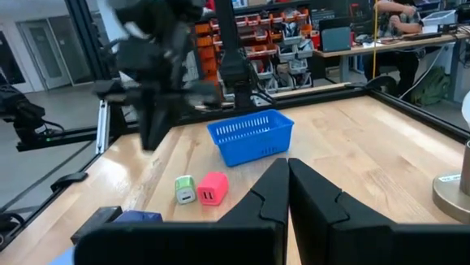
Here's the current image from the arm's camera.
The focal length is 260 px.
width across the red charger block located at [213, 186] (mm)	48
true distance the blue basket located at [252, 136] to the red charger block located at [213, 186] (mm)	127
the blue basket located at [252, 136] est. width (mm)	141
